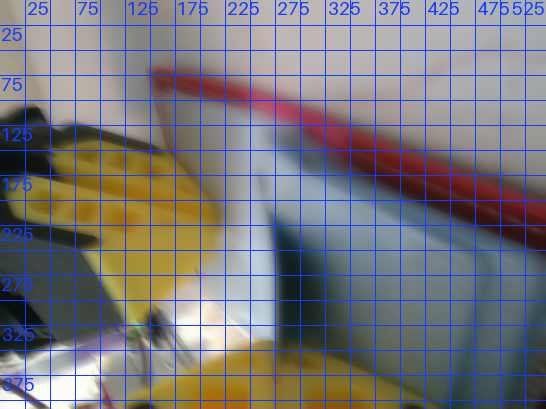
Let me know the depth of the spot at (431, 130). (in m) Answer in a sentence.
Measured from the camera, the spot at (431, 130) is 0.068 meters away.
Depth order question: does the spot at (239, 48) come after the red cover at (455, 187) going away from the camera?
Yes.
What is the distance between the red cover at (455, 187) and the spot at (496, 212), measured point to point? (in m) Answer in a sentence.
Going straight from the red cover at (455, 187) to the spot at (496, 212) covers 0.007 meters.
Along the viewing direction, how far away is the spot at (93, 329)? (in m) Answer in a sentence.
The spot at (93, 329) is at a depth of 0.135 meters.
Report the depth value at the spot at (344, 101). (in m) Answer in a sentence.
The z-distance from the camera to the spot at (344, 101) is 0.083 meters.
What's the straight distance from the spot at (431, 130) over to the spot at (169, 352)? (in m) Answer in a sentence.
A straight line from the spot at (431, 130) to the spot at (169, 352) would be 0.404 meters long.
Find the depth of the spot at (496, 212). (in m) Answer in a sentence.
The photo places the spot at (496, 212) at a depth of 0.061 meters.
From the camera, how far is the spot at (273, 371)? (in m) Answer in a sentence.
From where the picture was taken, the spot at (273, 371) is about 0.074 meters away.
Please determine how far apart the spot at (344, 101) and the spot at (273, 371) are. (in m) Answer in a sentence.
The distance separating the spot at (344, 101) and the spot at (273, 371) is roughly 0.056 meters.
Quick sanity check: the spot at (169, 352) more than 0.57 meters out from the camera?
No.
